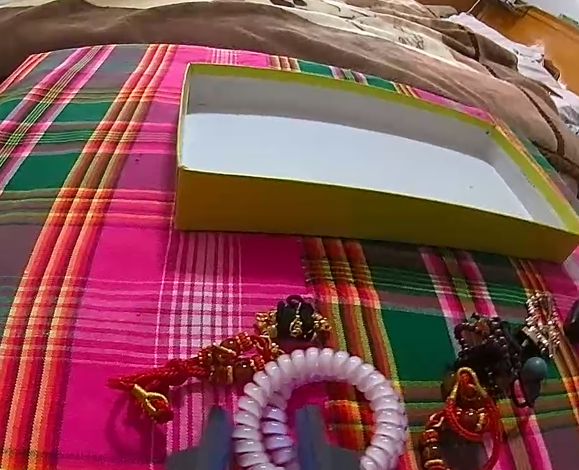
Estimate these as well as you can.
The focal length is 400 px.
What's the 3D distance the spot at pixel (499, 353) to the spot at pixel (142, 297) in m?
0.146 m
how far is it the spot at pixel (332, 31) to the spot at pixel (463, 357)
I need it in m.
0.866 m
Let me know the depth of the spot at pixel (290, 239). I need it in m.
0.193 m
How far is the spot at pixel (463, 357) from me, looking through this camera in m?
0.154 m
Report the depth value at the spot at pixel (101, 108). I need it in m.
0.259 m
